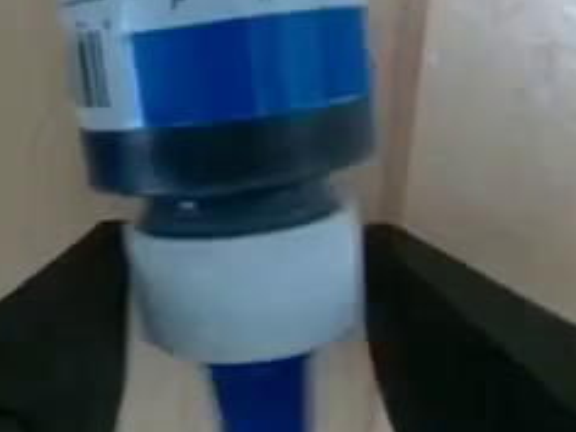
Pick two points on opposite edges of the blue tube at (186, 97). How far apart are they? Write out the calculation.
Actual span ≈ 3.3 cm
Opposite edges: (79, 110), (370, 75)
Span in the image = √((370 − 79)² + (110 − 75)²) = 293 px
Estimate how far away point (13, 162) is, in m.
0.122
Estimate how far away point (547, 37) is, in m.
0.102
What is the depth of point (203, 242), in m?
0.087
